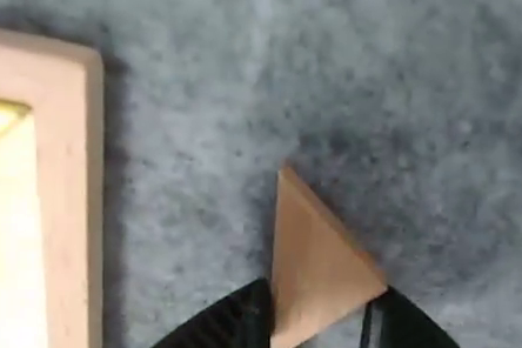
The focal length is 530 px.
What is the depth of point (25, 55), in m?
0.09
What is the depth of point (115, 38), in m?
0.10
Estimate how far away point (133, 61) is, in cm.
10.0
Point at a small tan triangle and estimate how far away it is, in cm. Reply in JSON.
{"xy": [325, 278], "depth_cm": 11.1}
